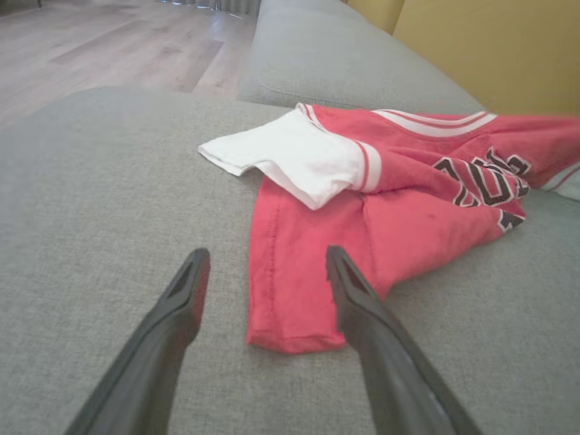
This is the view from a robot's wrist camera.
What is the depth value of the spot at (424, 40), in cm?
The spot at (424, 40) is at a depth of 111.9 centimeters.
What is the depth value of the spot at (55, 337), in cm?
The spot at (55, 337) is at a depth of 13.1 centimeters.
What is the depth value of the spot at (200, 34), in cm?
The spot at (200, 34) is at a depth of 215.4 centimeters.
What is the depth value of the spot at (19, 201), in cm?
The spot at (19, 201) is at a depth of 18.8 centimeters.
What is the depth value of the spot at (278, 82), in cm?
The spot at (278, 82) is at a depth of 57.1 centimeters.
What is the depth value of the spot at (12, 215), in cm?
The spot at (12, 215) is at a depth of 17.7 centimeters.
